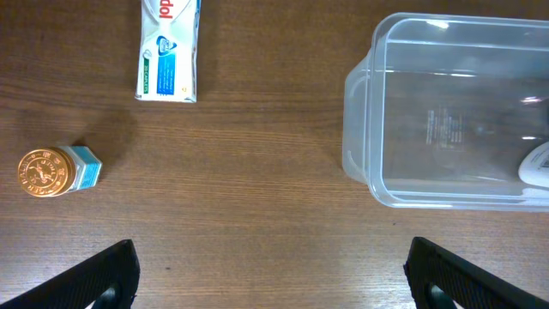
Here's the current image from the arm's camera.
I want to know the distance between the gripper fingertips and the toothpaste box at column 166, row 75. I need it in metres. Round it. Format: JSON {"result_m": 0.20}
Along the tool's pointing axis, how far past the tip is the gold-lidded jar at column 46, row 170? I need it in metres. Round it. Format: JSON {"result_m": 0.12}
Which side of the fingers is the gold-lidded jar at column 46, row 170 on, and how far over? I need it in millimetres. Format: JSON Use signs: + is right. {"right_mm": -177}
